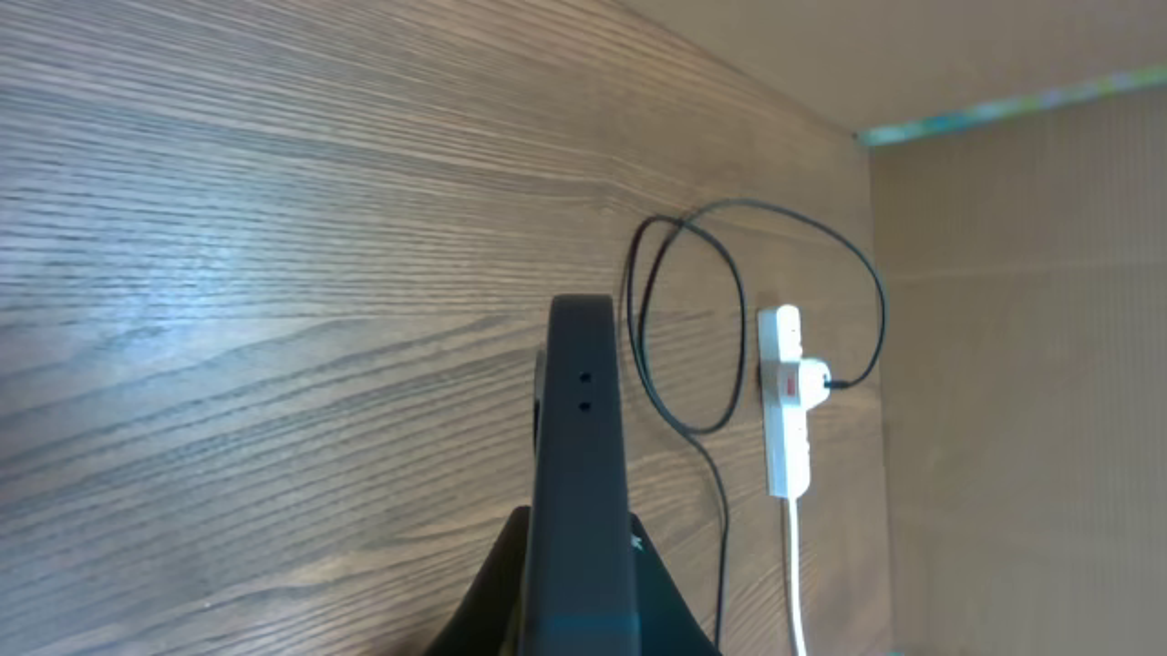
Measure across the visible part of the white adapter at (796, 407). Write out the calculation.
Real size: about 20.7 cm
Edge pixels: (791, 306), (801, 494)
Apparent size = sqrt((801 - 791)^2 + (494 - 306)^2) = 188 px
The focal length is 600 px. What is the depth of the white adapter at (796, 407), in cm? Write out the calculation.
Depth = focal length * real size / apparent size = 600 * 20.7 / 188 = 66.1 cm
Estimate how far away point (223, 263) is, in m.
0.269
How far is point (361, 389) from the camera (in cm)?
31.5
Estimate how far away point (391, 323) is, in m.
0.329
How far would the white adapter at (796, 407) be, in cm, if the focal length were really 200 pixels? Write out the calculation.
Depth = focal length * real size / apparent size = 200 * 20.7 / 188 = 22.0 cm
